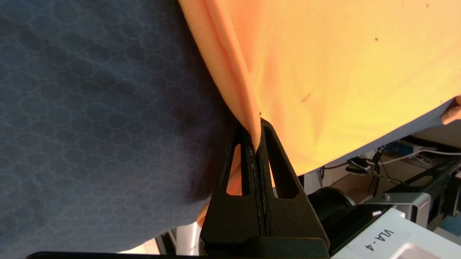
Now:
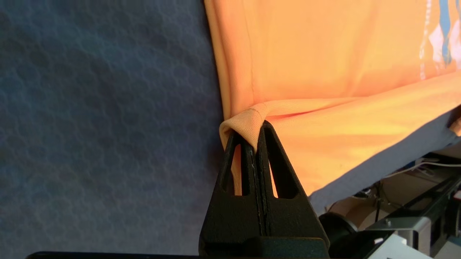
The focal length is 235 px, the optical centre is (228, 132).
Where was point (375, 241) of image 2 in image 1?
[373, 214]
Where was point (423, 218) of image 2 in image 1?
[424, 194]
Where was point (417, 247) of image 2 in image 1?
[415, 221]
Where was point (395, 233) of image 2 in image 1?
[394, 207]
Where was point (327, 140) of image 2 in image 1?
[341, 64]
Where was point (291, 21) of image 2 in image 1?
out of view
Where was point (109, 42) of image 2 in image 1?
out of view
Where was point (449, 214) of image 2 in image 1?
[449, 193]
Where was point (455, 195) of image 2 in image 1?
[456, 175]
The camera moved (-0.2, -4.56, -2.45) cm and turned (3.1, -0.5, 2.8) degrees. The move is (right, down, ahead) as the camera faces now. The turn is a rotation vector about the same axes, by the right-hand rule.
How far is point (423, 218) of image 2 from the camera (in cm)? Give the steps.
In image 1: (424, 194)
Lens distortion: small
Without the rotation = (424, 194) rotated by (-3.1, 0.5, -2.8) degrees = (434, 198)
Disparity in y = 198 - 218 = -20 px
Pixels from centre = 198 - 132 = 66 px
Depth = (focal length * move down - pixels from centre * move ahead) / disparity = (235 * (-4.56) - 66 * (-2.45)) / (-20) = (-1071.6 - (-161.7)) / (-20) = -909.9 / (-20) = 45.5 cm
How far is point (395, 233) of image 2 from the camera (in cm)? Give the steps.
In image 1: (394, 207)
Lens distortion: small
Without the rotation = (394, 207) rotated by (-3.1, 0.5, -2.8) degrees = (404, 213)
Disparity in y = 213 - 233 = -20 px
Pixels from centre = 213 - 132 = 81 px
Depth = (focal length * move down - pixels from centre * move ahead) / disparity = (235 * (-4.56) - 81 * (-2.45)) / (-20) = (-1071.6 - (-198.45)) / (-20) = -873.15 / (-20) = 43.7 cm
